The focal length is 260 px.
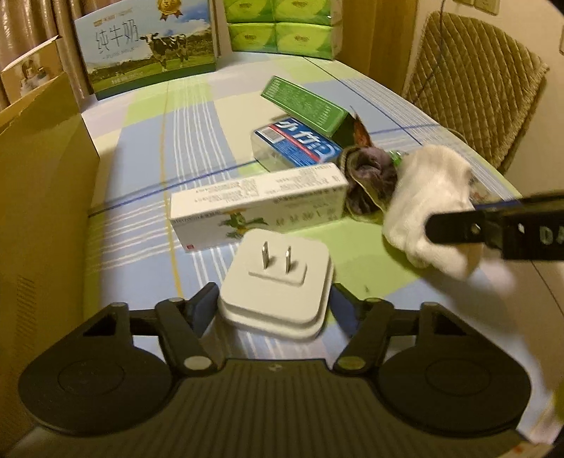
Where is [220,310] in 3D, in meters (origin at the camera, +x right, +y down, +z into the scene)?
(-0.030, 0.049, 0.139)

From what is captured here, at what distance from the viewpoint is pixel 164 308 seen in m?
0.091

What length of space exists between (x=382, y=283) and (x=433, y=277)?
0.145 feet

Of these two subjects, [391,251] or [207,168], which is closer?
[391,251]

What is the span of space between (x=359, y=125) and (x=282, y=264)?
14.6cm

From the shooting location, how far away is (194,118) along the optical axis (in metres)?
0.326

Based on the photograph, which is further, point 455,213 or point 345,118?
point 345,118

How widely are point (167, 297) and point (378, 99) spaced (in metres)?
0.394

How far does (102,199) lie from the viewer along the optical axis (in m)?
0.233

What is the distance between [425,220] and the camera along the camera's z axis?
13.7cm

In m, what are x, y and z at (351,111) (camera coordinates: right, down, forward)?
(0.106, -0.154, 0.328)

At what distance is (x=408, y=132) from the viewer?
0.299 metres

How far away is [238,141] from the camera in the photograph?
28.3 cm

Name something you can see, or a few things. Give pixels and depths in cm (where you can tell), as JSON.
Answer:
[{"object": "white toothpaste box", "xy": [257, 203], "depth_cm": 17.5}, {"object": "padded chair", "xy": [472, 77], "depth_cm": 49.5}, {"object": "open cardboard box", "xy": [39, 196]}, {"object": "white plug adapter", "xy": [278, 282], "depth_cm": 13.7}, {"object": "green box", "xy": [302, 105], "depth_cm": 24.0}, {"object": "blue toothpaste box", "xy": [299, 144], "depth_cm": 22.4}]

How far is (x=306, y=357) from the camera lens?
140 mm

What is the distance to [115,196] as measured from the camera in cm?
23.5

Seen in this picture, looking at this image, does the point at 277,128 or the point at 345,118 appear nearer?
the point at 345,118

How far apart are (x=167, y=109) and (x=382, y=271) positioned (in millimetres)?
365
